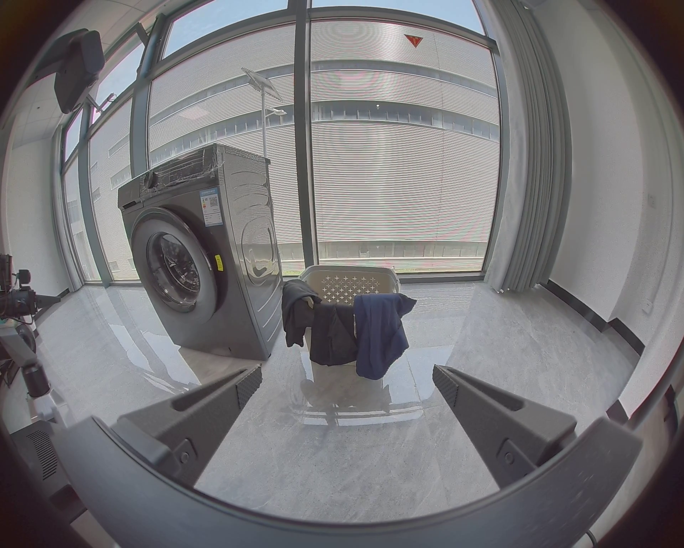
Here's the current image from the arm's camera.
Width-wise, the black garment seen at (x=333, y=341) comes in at 15 cm.
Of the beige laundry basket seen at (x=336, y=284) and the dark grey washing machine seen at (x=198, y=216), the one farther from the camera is the beige laundry basket.
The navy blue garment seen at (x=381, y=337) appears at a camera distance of 56 cm.
